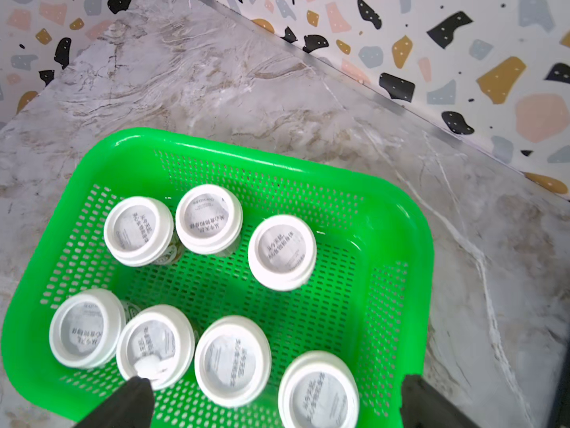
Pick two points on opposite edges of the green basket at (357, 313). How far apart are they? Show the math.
True span ≈ 37.3 cm
Opposite edges: (27, 268), (424, 353)
Span in pixels = √((424 − 27)² + (353 − 268)²) = 406 px
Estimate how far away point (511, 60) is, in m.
0.30
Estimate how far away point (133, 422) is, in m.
0.08
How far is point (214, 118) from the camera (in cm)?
41.3
